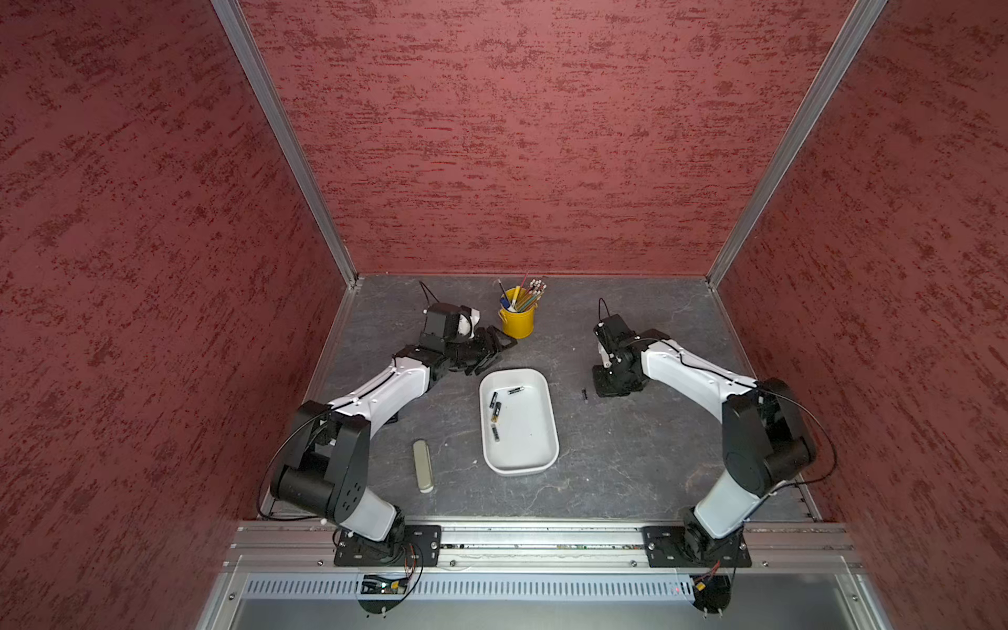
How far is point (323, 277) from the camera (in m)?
1.109
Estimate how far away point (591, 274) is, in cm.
128.0
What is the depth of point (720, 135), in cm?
91.5
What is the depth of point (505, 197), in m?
1.042
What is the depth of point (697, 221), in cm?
111.0
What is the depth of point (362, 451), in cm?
46.1
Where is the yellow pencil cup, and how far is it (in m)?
(521, 324), 1.042 m
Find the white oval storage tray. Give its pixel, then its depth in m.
(516, 406), 0.944 m
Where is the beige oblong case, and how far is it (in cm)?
(426, 478), 81.0 cm
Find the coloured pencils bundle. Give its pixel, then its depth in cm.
(525, 295), 98.5 cm
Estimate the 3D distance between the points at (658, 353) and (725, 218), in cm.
69.3
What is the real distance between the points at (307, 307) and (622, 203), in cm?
90.7
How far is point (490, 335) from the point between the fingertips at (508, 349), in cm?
9.4
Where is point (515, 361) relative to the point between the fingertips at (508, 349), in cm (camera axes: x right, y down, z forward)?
1.7, 5.1, 16.6
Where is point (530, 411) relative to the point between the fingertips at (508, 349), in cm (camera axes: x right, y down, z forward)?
5.3, 15.9, 5.8
